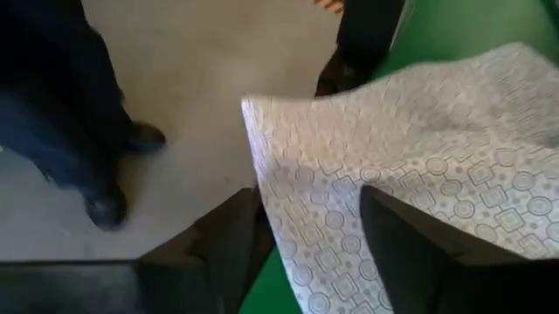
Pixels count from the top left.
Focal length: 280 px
how far is pixel column 507, row 41 from pixel column 174, row 152 in real life
In centimetres, please. Digits only. 95.1
Check whether the distance from the camera to pixel column 173, row 141 is below 60 centimeters. no
Range to pixel column 155, row 45 in centimetres? Digits only. 119.3
